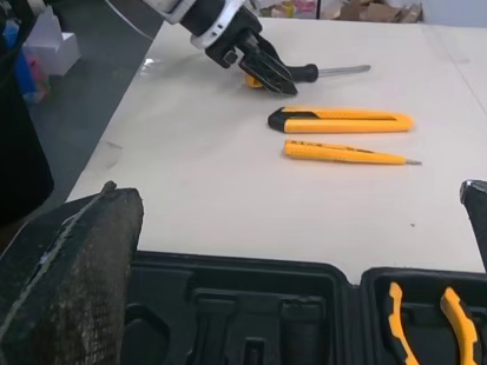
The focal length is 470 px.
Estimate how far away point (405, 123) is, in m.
0.450
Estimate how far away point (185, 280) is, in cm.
28.4
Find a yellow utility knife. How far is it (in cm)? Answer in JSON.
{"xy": [288, 119], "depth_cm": 44.0}
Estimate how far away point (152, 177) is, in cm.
38.9
